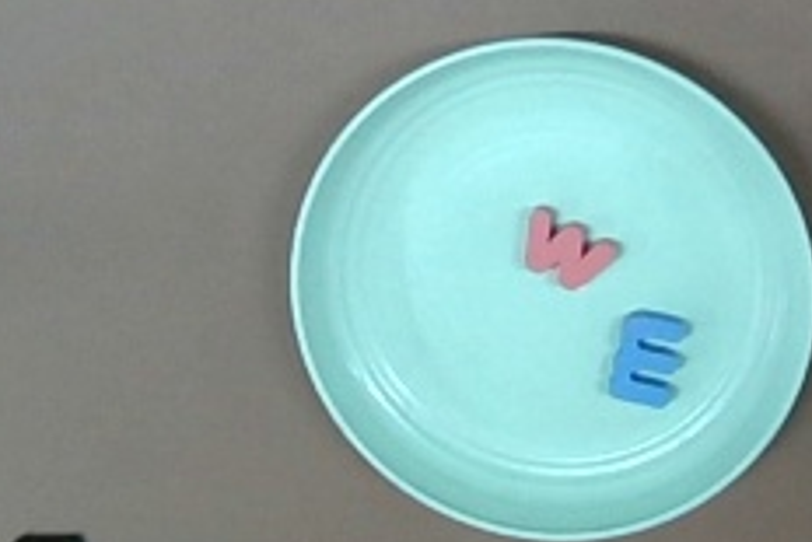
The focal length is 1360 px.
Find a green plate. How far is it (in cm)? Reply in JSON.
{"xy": [453, 358], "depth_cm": 54.4}
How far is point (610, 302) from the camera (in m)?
0.532
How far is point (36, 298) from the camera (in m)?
0.564
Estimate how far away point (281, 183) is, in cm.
54.2
